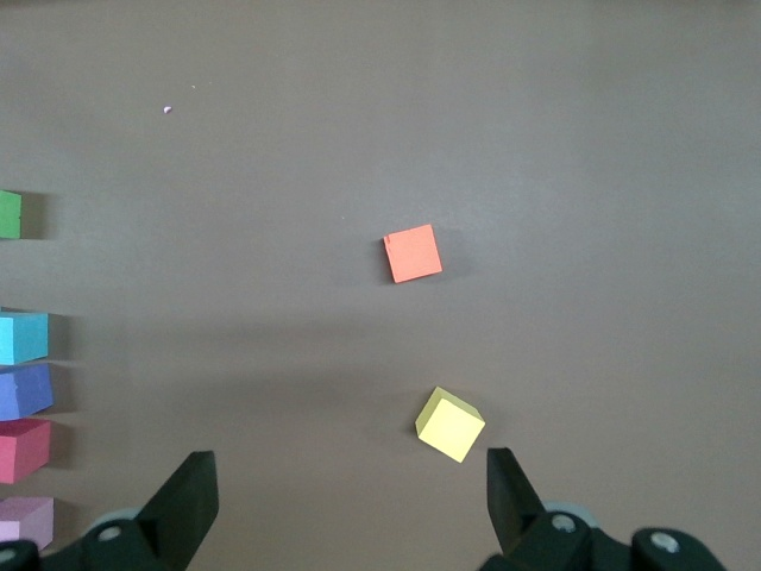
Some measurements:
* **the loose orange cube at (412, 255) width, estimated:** 6 centimeters
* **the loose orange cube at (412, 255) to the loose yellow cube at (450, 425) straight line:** 22 centimeters
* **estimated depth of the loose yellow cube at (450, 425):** 57 centimeters
